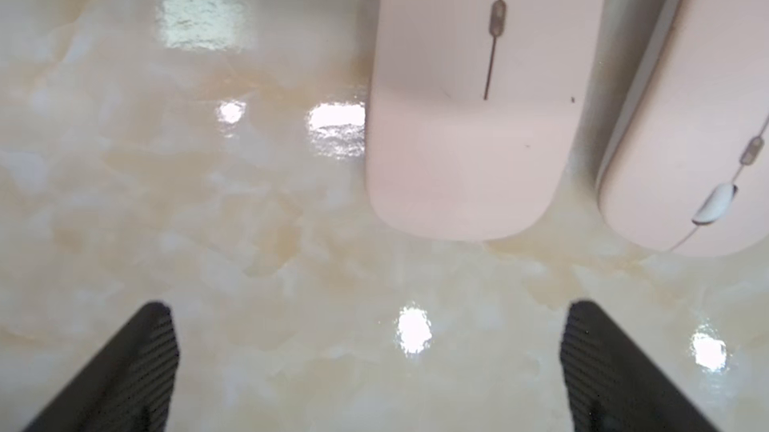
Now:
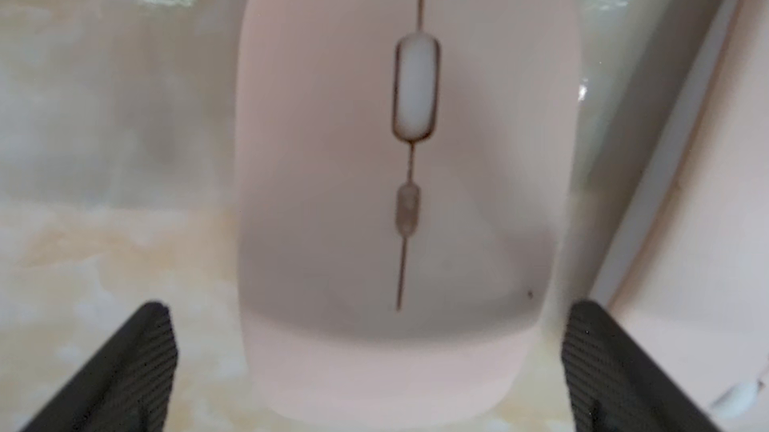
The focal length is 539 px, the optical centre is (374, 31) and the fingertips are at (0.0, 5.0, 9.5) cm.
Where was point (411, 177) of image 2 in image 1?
out of view
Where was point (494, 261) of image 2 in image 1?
[551, 69]
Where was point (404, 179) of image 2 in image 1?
out of view
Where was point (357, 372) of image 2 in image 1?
[451, 153]
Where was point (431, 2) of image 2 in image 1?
out of view
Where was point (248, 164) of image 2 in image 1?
out of view
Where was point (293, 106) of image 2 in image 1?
out of view
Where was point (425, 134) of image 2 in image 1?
out of view
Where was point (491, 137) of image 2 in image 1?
out of view
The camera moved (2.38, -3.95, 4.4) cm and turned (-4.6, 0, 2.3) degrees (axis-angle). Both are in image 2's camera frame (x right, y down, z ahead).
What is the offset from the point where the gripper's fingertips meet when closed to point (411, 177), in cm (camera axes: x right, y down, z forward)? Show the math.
Match in image 1: out of view, so can't triangulate
Depth by eye: about 8.1 cm
Right of the camera = (x - centre x) * depth / focal length = (411 - 374) * 8.1 / 539 = 0.6 cm
Down from the camera = (y - centre y) * depth / focal length = (177 - 31) * 8.1 / 539 = 2.2 cm
Offset = (right, down, depth) - fingertips = (0.6, 2.2, 8.1) - (0.0, 5.0, 9.5) = (0.6, -2.8, -1.4) cm
Between the fingers? no
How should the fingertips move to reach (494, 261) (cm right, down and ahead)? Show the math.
Match in image 1: (551, 69)
Lens distortion: small
Without the rotation = (551, 69) rotated by (4.6, 0, -2.3) degrees = (551, 19)
Parallax in y = 19 - 261 = -242 px
Pixels from centre = 19 - 31 = -12 px
Depth = (focal length * move down - pixels from centre * move ahead) / parallax = (539 * (-3.95) - (-12) * 4.4) / (-242) = (-2129.05 - (-52.8)) / (-242) = -2076.25 / (-242) = 8.6 cm
Right of the camera: about 1.9 cm
Down from the camera: about 3.4 cm
Offset = (right, down, depth) - fingertips = (1.9, 3.4, 8.6) - (0.0, 5.0, 9.5) = (1.9, -1.6, -0.9) cm
Between the fingers? no
